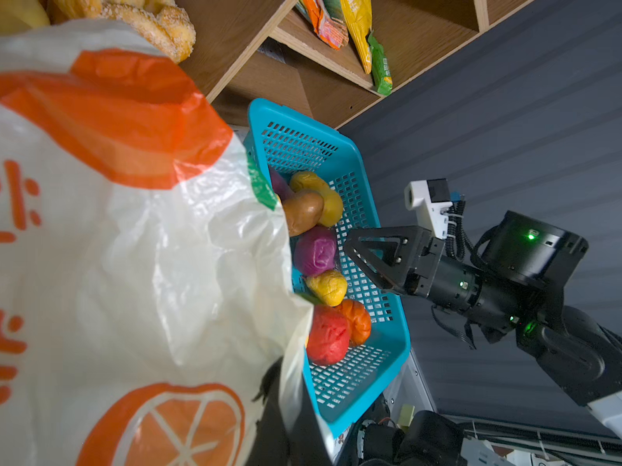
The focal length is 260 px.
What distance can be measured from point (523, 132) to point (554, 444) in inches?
23.47

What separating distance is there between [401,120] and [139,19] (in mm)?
491

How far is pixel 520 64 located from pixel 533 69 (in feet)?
0.066

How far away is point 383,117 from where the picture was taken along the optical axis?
0.585 m

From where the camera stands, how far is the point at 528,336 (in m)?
0.276

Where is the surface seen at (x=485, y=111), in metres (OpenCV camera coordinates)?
(0.307, -0.203, 0.498)

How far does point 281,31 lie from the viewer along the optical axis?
0.245 metres

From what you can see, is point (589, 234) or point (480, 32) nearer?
point (480, 32)

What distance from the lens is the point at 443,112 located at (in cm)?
52.8

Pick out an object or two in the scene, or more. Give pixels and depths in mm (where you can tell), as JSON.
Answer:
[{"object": "purple onion", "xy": [315, 249], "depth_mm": 390}, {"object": "cream plastic bag", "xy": [75, 242]}]

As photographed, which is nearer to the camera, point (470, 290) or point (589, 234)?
point (470, 290)

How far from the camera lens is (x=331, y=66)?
331 millimetres

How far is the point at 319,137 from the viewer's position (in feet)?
1.347

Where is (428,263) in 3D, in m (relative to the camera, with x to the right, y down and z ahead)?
(0.117, 0.029, 0.276)

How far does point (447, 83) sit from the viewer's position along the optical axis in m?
0.514

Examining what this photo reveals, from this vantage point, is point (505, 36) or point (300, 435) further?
point (505, 36)

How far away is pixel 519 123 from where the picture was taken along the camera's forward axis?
0.479 m

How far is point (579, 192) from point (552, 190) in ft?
0.104
